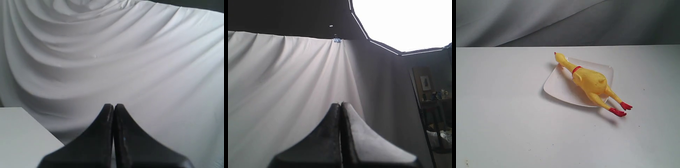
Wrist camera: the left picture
1. From this vantage point, how far off is the table at <21, 136>?
33.8 inches.
2. From this vantage point, how far off is the spot at pixel <27, 157>?
29.3 inches.
3. From this vantage point, how far off is the spot at pixel <209, 113>?
30.8 inches.
4. From this vantage point, how far off is the spot at pixel <124, 99>?
38.3 inches.
5. From this vantage point, how far off is the spot at pixel <18, 154>?
28.9 inches.
